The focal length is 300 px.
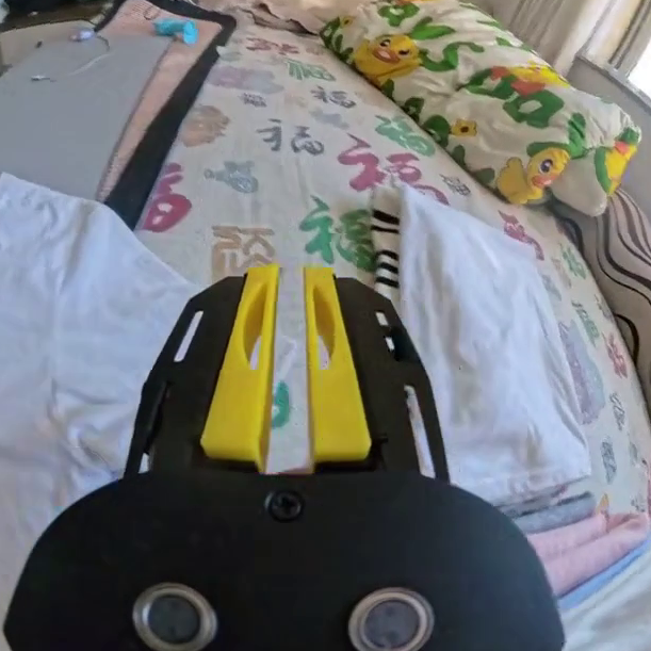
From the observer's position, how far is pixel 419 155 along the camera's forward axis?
58.0cm

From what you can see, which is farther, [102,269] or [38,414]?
[102,269]

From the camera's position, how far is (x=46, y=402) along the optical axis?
174 millimetres

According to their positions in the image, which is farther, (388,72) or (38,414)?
(388,72)

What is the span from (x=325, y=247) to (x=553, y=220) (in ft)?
2.800

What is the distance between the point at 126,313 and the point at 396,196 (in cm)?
34.8

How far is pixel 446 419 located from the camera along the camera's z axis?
0.267m

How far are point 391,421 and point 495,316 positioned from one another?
1.056 feet

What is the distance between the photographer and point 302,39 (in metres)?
0.834

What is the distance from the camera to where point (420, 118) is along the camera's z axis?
668mm

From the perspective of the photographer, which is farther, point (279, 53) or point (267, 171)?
point (279, 53)

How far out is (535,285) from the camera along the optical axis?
40.3 centimetres

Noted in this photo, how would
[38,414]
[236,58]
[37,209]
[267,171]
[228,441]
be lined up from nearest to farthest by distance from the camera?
[228,441], [38,414], [37,209], [267,171], [236,58]

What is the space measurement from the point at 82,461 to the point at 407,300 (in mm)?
338

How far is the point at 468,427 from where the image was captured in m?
0.263

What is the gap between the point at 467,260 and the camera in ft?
1.139

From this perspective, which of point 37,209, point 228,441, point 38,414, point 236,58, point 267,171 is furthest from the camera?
point 236,58

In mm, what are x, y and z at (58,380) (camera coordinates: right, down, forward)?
(-218, 57, 186)

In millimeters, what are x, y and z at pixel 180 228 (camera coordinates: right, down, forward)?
(-162, -106, 297)

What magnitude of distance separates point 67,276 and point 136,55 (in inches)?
27.96

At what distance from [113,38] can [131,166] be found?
76.6cm

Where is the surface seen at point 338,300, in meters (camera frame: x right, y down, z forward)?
(0.004, -0.008, 0.098)

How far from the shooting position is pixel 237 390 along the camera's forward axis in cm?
7.2
